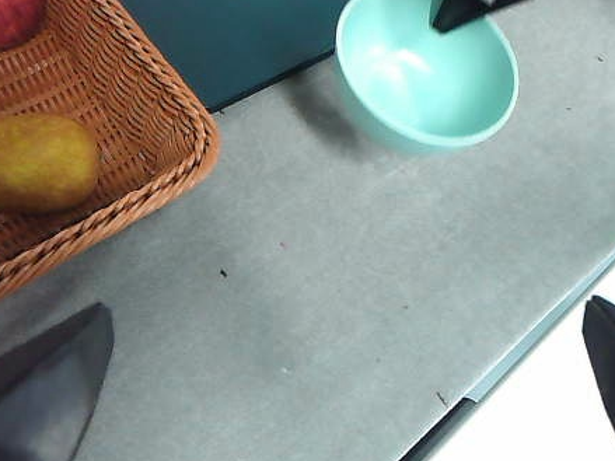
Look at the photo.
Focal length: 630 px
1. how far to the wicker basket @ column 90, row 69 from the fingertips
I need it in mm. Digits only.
368
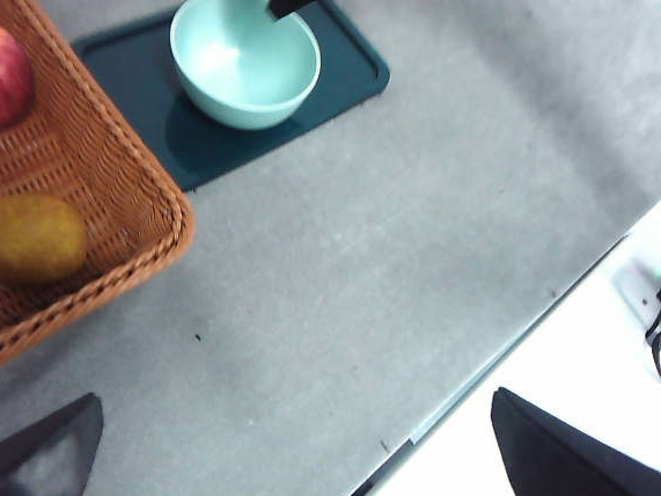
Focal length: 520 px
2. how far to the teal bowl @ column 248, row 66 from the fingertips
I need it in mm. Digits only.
426
